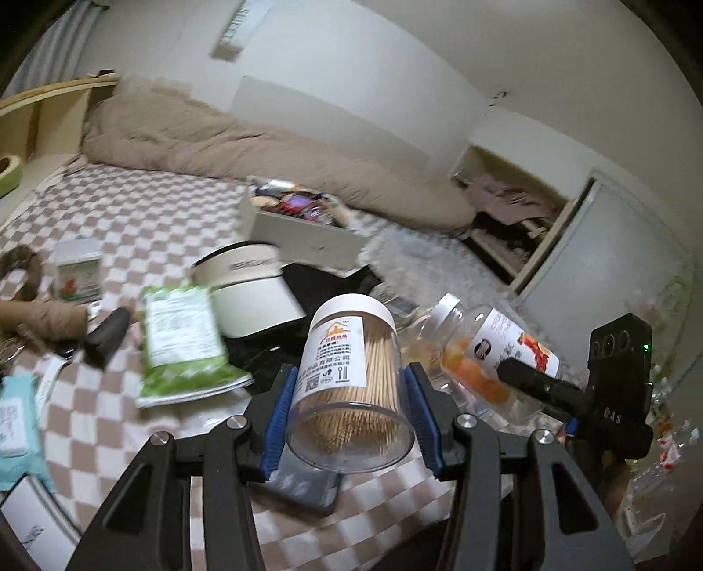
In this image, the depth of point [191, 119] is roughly 26.4 inches.
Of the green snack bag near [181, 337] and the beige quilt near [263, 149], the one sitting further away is the beige quilt.
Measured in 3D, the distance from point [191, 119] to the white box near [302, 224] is 26.1 inches.
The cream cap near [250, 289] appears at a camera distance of 15.8 inches.
